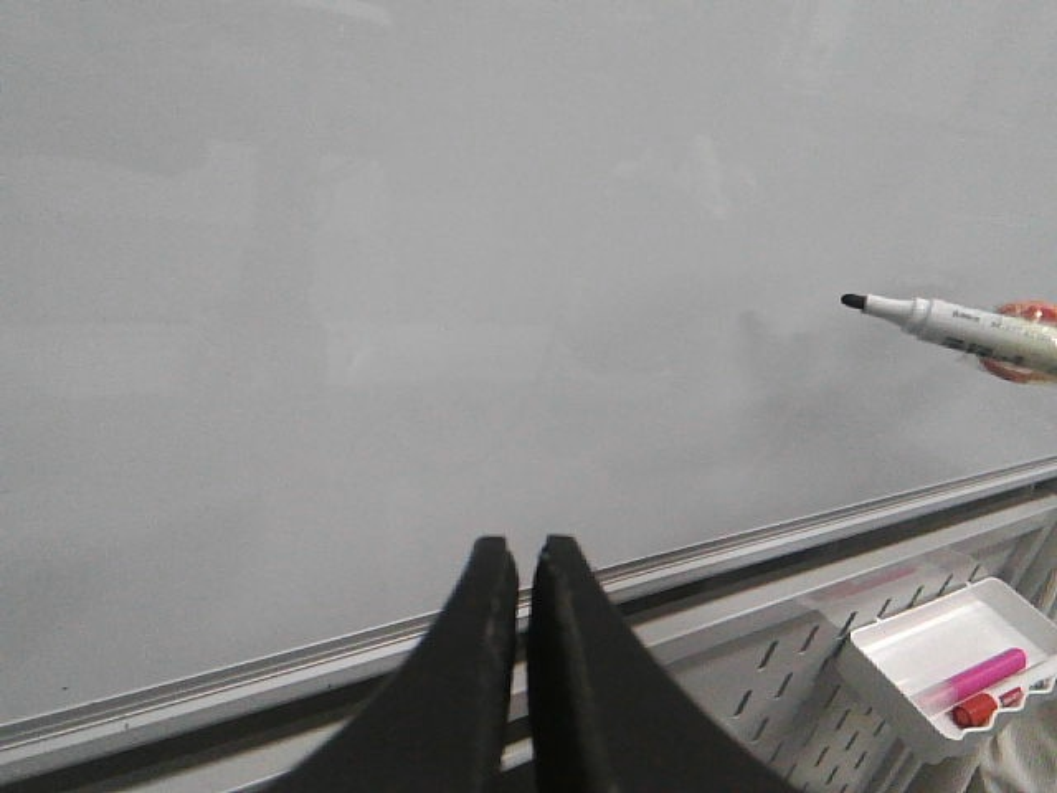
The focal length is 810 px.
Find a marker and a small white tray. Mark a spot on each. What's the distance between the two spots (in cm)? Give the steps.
Marker: pixel (996, 337), depth ≈ 26.3 cm
Small white tray: pixel (897, 656), depth ≈ 54.2 cm
Offset in the image plane ≈ 22.2 cm
Depth offset = 54.2 - 26.3 = 27.9 cm
Total distance = √(offset in the image plane² + depth offset²) = √(22.2² + 27.9²) = 35.7 cm
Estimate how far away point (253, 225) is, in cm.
19.0
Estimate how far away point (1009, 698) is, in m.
0.536
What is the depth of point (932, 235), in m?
0.342
